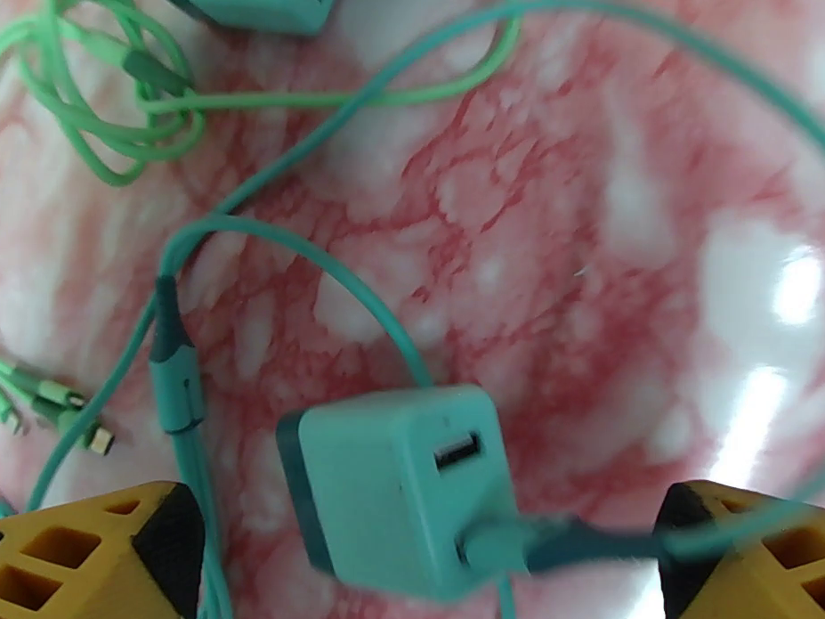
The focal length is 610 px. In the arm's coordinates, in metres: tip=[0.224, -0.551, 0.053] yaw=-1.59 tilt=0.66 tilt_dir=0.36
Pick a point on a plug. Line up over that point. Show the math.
Plug: pixel (392, 474)
Where the gripper would land: (398, 497)
Error right in the picture ≈ -0.001 m
Error up in the picture ≈ 0.004 m
Picture right, in the arm's axes = (cos(yaw), sin(yaw)) = (cos(-1.59), sin(-1.59)) = (-0.019, -1.000)
Picture up, in the arm's axes = (-sin(yaw), cos(yaw)) = (1.000, -0.019)
Move = error right · picture right + error up · picture up = -0.001 · (-0.019, -1.000) + 0.004 · (1.000, -0.019) = (0.004, 0.001) m
New position = tip + move = (0.224, -0.551) + (0.004, 0.001) = (0.228, -0.550) m
Length of the move = √(0.004² + 0.001²) = 0.004 m
Lined up already (within 0.02 m)? 0.004 < 0.02, so yes
